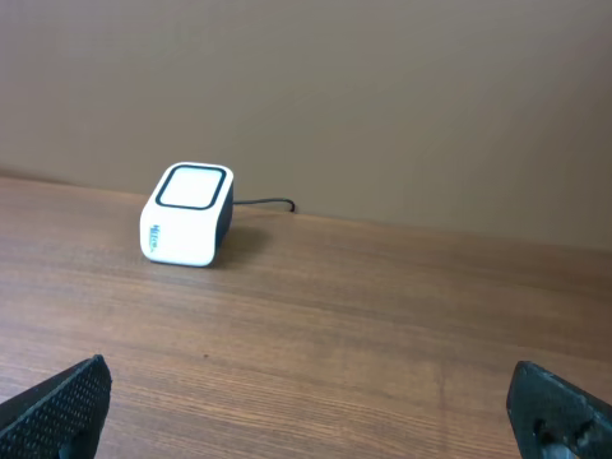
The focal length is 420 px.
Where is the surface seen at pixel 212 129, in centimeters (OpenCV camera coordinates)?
(-13.8, -14.8, 61.1)

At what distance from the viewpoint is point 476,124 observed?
1.784 ft

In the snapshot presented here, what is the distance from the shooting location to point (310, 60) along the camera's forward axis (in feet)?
1.787

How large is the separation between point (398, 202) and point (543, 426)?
544 mm

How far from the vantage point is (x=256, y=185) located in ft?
2.097

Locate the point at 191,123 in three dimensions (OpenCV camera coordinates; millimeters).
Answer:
(-168, -158, 613)

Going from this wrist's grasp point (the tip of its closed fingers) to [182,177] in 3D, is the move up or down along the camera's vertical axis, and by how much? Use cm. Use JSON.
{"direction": "up", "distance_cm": 9.9}

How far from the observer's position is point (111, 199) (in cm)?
65.0

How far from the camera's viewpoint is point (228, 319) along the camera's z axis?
0.404 metres

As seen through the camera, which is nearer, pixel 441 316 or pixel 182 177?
pixel 441 316

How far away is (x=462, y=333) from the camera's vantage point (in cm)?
40.5

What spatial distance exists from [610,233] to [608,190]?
6.8cm

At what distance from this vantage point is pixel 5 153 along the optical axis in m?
0.693

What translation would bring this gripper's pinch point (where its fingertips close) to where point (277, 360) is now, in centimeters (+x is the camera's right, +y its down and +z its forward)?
(-2.5, 7.8, 26.3)

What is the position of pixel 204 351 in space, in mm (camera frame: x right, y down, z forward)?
(-88, 106, 362)

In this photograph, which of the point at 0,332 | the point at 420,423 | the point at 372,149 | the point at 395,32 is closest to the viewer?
the point at 420,423

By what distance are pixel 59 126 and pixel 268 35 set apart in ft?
1.218

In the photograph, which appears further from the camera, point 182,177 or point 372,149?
point 372,149

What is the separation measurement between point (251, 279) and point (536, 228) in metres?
0.418

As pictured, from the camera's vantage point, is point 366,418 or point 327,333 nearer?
point 366,418

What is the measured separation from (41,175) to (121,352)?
1.615ft

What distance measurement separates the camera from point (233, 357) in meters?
0.358

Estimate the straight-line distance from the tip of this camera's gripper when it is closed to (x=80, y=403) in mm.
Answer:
47

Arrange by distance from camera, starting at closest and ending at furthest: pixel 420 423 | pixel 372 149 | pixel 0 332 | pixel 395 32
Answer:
pixel 420 423
pixel 0 332
pixel 395 32
pixel 372 149

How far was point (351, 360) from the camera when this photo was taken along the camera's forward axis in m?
0.363

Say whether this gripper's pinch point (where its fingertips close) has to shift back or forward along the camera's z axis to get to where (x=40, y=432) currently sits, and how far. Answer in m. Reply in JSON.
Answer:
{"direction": "back", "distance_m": 0.024}

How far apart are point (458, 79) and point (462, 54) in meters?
0.030
